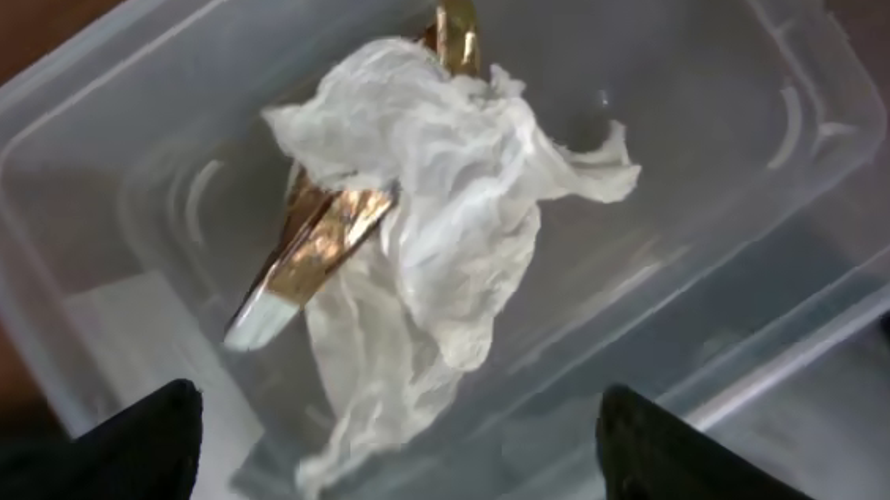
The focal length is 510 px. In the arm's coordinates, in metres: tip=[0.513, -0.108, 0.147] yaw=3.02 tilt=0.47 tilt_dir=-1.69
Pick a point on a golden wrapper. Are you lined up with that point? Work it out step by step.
Golden wrapper: pixel (322, 238)
Spot straight below the gripper: (397, 314)
Error right in the image ≈ -0.030 m
Error up in the image ≈ 0.032 m
Image right, in the arm's axes = (cos(yaw), sin(yaw)) = (cos(3.02), sin(3.02)) = (-0.993, 0.121)
Image up, in the arm's axes = (-sin(yaw), cos(yaw)) = (-0.121, -0.993)
Move = error right · image right + error up · image up = -0.030 · (-0.993, 0.121) + 0.032 · (-0.121, -0.993) = (0.026, -0.035) m
Goal = tip + move = (0.513, -0.108) + (0.026, -0.035) = (0.539, -0.143) m
Distance to move = √(0.026² + (-0.035)²) = 0.044 m
Lined up (within 0.02 m)? 0.044 ≥ 0.02, so no
